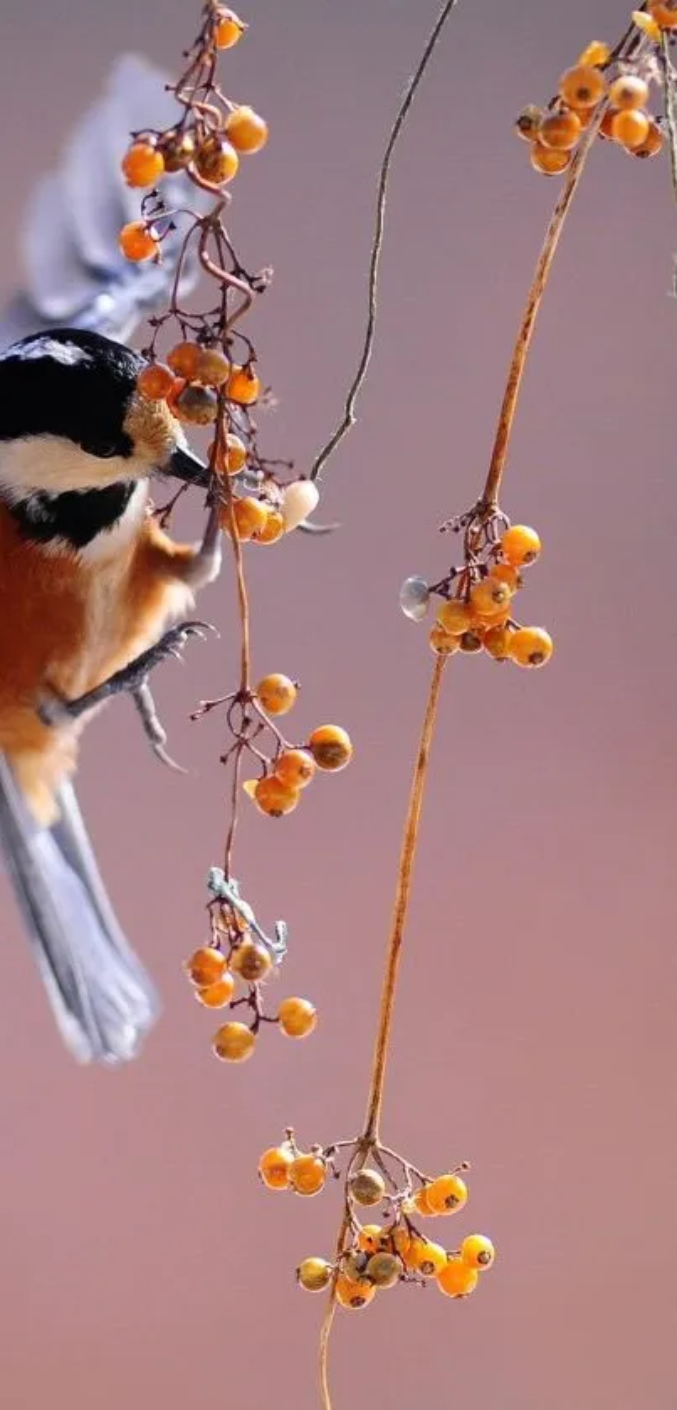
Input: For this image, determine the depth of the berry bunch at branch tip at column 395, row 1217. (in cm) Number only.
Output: 39.2
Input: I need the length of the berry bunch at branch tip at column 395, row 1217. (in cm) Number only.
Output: 4.0
